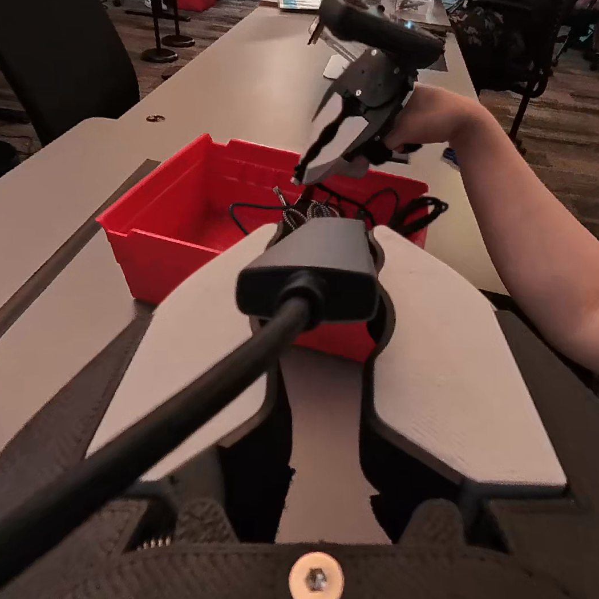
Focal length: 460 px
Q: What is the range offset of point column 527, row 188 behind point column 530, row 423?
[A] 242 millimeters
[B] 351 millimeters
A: [B]
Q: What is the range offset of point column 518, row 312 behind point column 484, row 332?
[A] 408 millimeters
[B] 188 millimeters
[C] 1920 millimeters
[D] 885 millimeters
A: [A]
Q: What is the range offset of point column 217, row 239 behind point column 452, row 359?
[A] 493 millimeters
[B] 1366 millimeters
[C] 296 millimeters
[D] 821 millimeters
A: [A]
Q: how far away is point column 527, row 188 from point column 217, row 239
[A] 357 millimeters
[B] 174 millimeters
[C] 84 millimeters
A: [A]
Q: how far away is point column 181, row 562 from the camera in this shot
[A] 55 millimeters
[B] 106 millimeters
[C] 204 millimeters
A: [A]
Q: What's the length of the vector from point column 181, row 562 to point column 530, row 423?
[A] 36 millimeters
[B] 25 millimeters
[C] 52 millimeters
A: [C]
